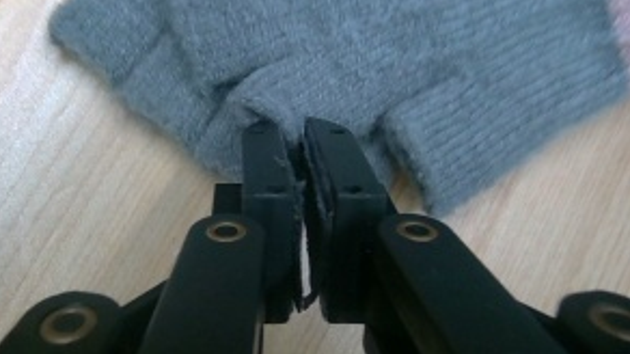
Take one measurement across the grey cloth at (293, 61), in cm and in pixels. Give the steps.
True span ≈ 14.3 cm
Edges: (85, 61), (620, 61)
Span in pixels = 620 − 85 = 535 px
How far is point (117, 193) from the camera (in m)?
0.113
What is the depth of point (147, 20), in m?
0.107
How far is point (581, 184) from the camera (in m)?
0.128
